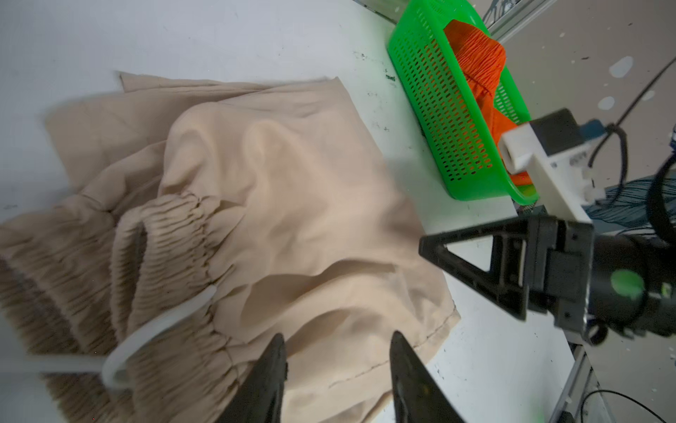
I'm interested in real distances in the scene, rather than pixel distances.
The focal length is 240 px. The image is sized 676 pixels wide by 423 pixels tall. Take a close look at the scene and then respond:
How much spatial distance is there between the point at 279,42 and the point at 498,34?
2.089 feet

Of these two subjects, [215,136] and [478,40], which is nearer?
[215,136]

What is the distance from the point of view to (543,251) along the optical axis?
0.496 ft

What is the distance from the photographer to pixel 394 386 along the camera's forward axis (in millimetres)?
88

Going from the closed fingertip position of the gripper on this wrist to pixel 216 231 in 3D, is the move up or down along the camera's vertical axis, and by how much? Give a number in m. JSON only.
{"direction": "up", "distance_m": 0.037}

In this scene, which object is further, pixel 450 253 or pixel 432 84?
pixel 432 84

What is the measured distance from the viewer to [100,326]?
118 millimetres

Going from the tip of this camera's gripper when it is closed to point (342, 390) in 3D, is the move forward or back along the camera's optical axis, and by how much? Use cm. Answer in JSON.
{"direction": "forward", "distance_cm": 6.4}

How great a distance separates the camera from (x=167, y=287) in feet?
0.398

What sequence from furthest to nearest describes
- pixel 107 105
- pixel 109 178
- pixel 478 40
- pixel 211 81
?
pixel 478 40 > pixel 211 81 > pixel 107 105 > pixel 109 178

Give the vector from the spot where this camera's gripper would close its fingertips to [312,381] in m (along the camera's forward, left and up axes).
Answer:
(0.048, 0.014, -0.047)

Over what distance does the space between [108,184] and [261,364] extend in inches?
5.72

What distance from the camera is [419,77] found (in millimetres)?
382

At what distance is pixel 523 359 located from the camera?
383 millimetres

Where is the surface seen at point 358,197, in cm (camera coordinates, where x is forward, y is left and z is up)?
(20.6, -1.9, 0.7)

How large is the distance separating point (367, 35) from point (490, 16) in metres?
0.407

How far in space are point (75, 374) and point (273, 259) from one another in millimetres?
101

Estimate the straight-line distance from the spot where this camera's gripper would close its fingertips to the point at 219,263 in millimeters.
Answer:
87

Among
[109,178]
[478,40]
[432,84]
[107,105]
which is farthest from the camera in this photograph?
[432,84]

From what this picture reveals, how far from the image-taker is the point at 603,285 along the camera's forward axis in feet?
0.509

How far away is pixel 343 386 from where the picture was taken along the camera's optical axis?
15.8 cm

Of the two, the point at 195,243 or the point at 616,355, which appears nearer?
the point at 195,243

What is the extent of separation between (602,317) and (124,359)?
0.278 m

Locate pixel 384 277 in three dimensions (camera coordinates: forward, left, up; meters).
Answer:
(0.197, -0.039, -0.055)

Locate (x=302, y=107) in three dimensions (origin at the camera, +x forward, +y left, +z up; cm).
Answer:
(22.6, 3.3, 8.7)

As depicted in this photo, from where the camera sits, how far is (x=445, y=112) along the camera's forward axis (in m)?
0.361

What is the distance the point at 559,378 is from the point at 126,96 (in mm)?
717
